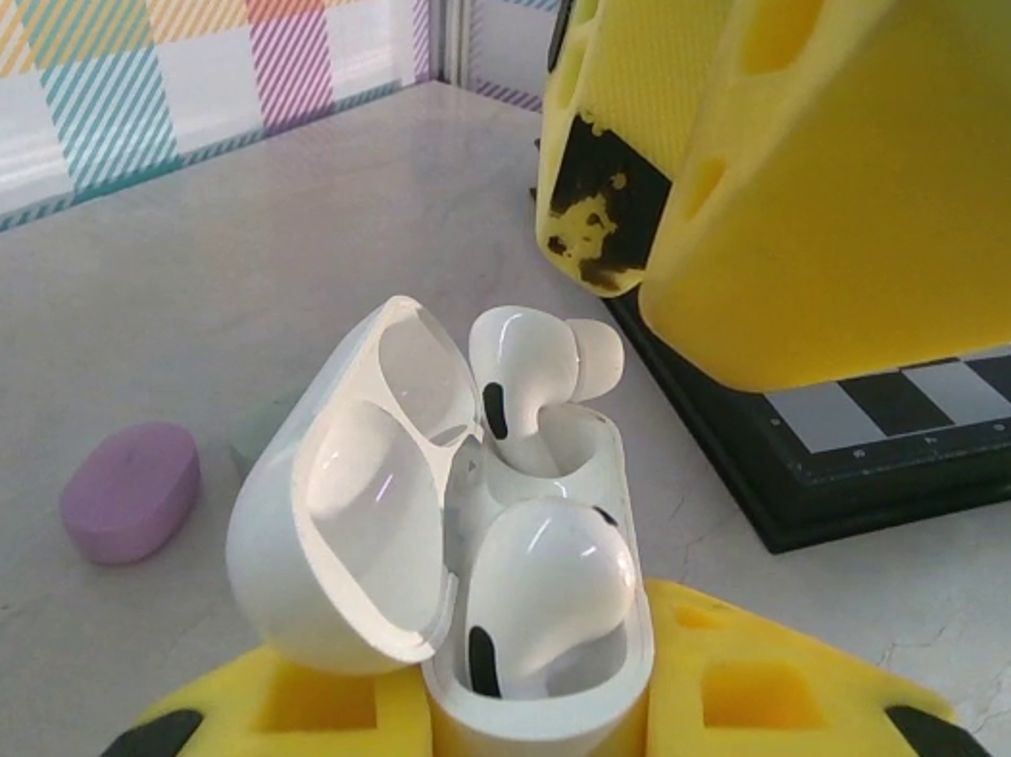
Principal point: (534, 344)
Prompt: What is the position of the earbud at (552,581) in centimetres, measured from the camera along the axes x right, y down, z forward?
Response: (0.1, 2.0, 6.4)

